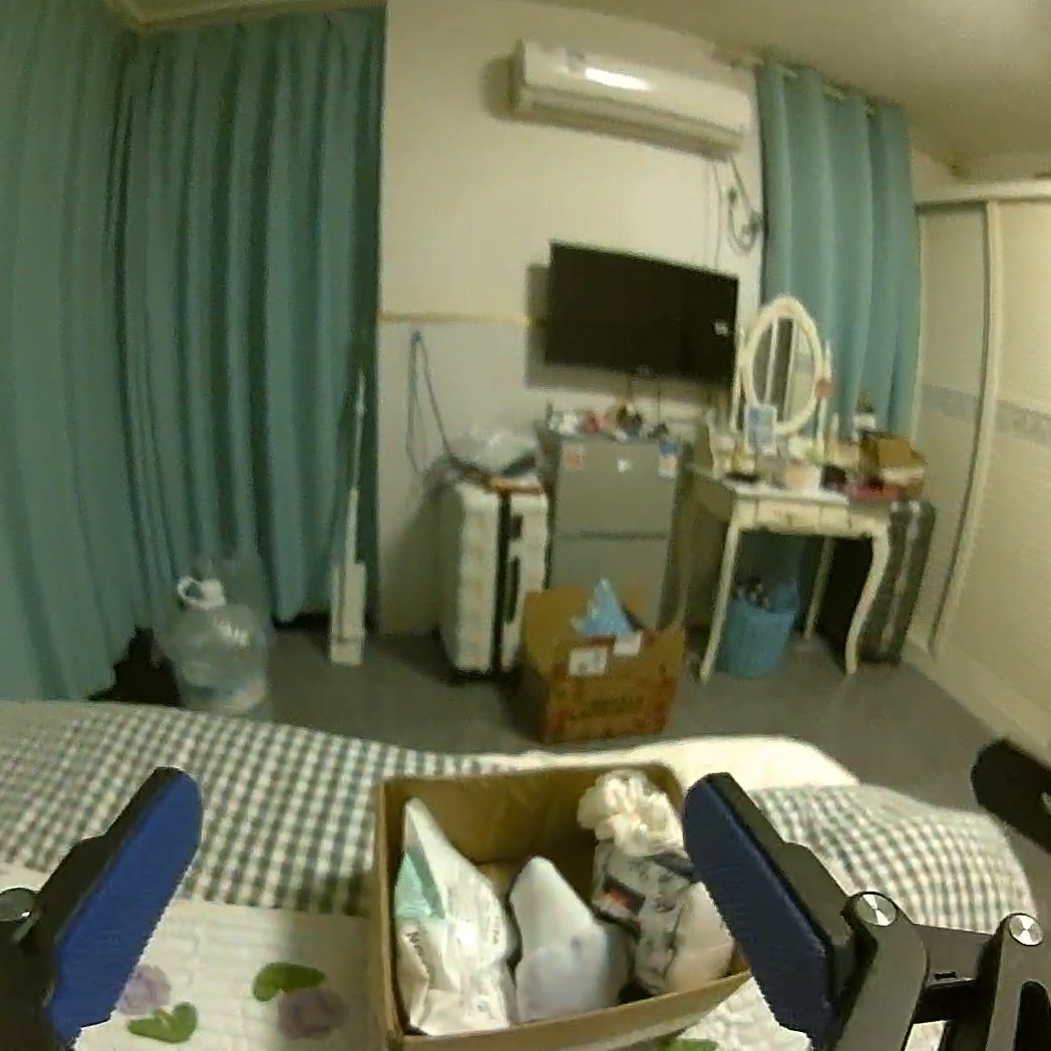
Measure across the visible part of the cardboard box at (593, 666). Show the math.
Real span ≈ 44.6 cm
Endpoints: (522, 663), (680, 670)
Span in pixels = √((680 − 522)² + (670 − 663)²) = 158 px
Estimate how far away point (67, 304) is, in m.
1.374
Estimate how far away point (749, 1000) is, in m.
0.330
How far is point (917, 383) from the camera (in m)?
1.902
